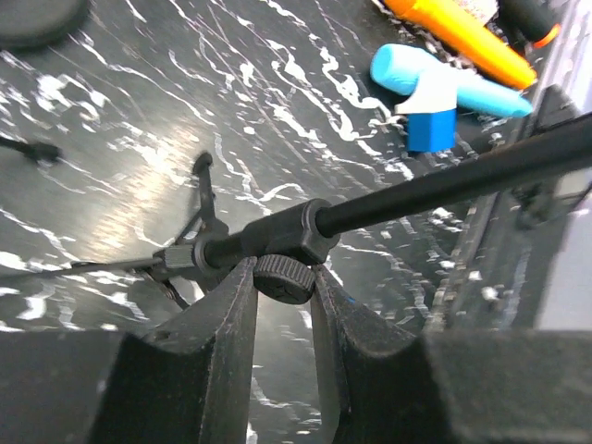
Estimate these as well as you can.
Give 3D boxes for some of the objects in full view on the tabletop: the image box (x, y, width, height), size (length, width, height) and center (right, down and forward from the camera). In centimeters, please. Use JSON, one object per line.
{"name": "blue plastic block", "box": [407, 109, 49, 44], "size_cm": [4.4, 3.4, 4.2], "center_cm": [13.7, -9.2, 37.8]}

